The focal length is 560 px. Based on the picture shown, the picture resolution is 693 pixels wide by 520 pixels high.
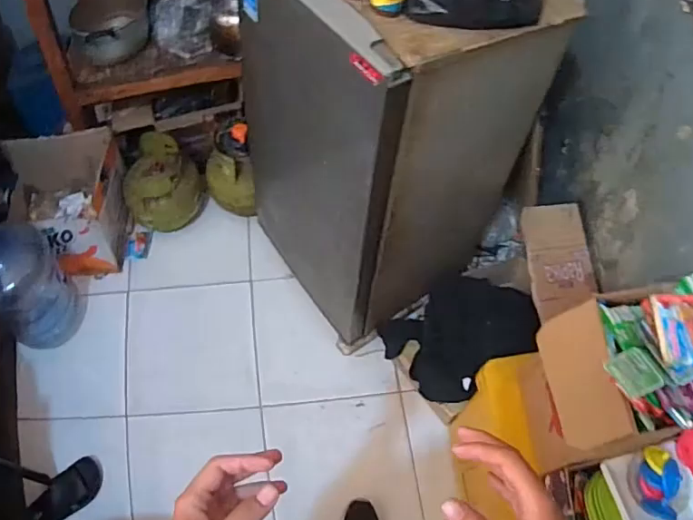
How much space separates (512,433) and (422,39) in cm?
76.7

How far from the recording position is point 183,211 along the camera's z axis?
173.3cm

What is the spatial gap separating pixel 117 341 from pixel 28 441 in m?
0.451

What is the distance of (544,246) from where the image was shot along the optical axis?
1.424m

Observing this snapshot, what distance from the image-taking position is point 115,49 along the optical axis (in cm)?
150.0

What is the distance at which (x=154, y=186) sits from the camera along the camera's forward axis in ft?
5.398

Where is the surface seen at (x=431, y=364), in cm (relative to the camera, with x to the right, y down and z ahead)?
(22.9, 28.5, 149.6)

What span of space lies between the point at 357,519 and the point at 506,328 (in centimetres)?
71.4

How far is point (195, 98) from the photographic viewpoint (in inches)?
66.12

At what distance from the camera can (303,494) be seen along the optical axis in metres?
1.459

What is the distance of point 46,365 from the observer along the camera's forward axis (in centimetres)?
160.7

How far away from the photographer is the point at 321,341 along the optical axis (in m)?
1.715

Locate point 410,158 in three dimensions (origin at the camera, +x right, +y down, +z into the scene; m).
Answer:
(0.111, -0.179, 0.974)

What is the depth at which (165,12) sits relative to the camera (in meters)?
1.478

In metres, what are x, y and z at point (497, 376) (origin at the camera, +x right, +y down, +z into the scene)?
(0.321, 0.252, 1.152)
